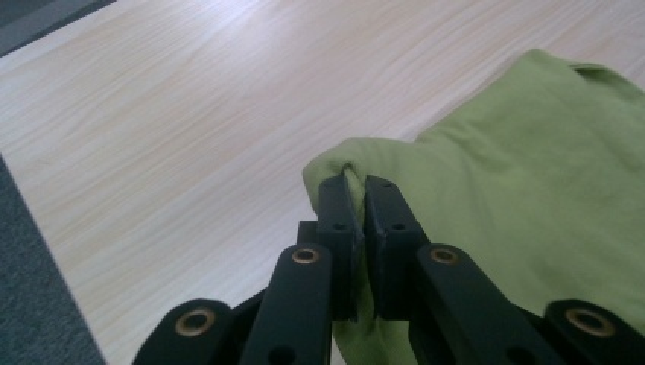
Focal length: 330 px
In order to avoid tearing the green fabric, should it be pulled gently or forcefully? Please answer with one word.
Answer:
Gently
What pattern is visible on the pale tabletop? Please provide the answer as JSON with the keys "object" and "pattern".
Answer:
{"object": "tabletop", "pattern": "wood grain"}
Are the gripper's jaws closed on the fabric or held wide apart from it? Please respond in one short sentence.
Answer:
The gripper's jaws are closed on the fabric.
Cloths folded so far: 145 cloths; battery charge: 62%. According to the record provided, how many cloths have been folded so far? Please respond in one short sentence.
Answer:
So far, 145 cloths have been folded.
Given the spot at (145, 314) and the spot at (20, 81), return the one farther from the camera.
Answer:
Of the spot at (145, 314) and the spot at (20, 81), the one sitting further away is the spot at (20, 81).
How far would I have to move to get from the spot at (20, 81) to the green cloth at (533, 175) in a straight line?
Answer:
Going straight from the spot at (20, 81) to the green cloth at (533, 175) covers 43.2 centimetres.
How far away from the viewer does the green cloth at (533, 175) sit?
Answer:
The depth at the green cloth at (533, 175) is 24.9 centimetres.
